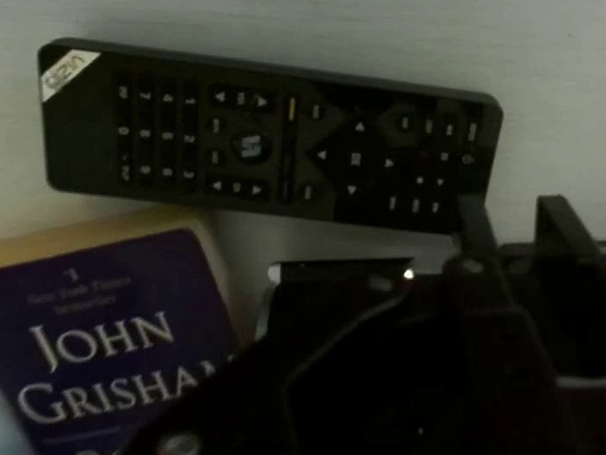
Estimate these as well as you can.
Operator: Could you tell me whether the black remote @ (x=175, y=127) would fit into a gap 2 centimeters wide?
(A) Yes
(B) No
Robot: (B) No
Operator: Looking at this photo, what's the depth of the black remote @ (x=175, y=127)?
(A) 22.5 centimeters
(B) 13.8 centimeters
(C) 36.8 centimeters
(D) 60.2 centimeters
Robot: (A) 22.5 centimeters
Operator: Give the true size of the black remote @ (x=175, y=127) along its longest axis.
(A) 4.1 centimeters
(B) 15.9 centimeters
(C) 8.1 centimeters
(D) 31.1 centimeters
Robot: (B) 15.9 centimeters
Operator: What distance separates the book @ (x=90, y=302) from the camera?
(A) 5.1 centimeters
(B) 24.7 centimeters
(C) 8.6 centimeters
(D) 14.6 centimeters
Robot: (B) 24.7 centimeters
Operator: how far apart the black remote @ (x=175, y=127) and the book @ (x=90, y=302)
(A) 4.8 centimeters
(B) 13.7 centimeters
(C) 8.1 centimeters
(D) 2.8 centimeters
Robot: (C) 8.1 centimeters
